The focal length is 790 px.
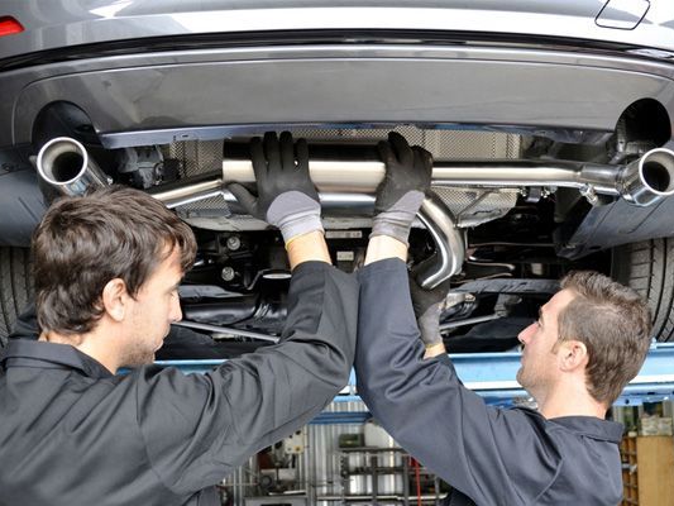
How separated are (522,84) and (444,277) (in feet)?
1.62

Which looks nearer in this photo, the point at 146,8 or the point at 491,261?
the point at 146,8

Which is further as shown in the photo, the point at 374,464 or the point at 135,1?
the point at 374,464

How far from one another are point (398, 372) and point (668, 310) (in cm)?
124

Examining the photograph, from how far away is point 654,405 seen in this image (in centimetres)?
738

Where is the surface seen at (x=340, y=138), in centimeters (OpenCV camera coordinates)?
(1, -21, 148)

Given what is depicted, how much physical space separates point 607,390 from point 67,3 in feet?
3.71

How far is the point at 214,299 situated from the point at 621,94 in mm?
1446

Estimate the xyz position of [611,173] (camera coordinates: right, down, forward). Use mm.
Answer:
(486, -140, 1400)

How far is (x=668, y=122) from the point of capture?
54.1 inches

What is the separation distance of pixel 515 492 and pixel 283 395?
1.40ft

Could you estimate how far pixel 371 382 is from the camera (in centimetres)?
130

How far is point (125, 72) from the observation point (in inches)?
50.5

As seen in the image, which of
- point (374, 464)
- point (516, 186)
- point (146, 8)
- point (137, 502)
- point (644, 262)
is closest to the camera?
point (137, 502)

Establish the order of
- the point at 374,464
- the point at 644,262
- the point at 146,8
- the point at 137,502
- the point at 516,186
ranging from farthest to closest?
the point at 374,464 → the point at 644,262 → the point at 516,186 → the point at 146,8 → the point at 137,502

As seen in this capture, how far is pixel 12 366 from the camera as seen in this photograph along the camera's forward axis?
3.65 ft

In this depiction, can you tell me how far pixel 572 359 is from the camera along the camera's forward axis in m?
1.41

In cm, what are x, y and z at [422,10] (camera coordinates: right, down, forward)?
(14, -38, 125)

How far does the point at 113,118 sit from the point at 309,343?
49 cm

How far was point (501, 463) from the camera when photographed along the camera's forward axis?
4.15 feet

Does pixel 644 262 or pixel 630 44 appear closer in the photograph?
pixel 630 44

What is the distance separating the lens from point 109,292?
1.14m

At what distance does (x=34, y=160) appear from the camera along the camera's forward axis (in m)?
1.41
